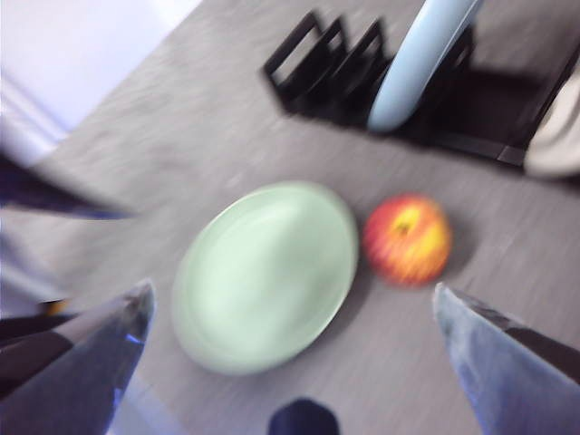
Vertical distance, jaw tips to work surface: 24.6 centimetres.
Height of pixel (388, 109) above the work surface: 8.7 centimetres.
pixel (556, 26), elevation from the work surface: 0.0 centimetres.
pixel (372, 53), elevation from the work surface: 3.4 centimetres.
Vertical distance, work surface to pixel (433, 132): 1.8 centimetres.
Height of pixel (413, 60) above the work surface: 14.5 centimetres.
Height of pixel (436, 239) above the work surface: 5.6 centimetres.
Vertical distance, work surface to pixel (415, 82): 11.5 centimetres.
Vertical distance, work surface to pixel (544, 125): 2.0 centimetres.
